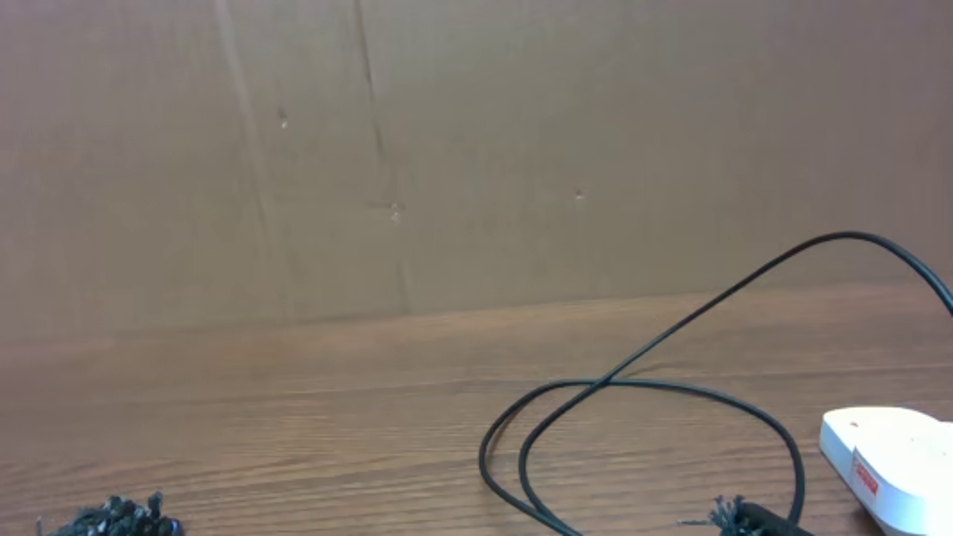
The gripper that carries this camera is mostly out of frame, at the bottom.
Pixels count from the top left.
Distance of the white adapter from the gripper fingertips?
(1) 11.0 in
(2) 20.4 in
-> 1
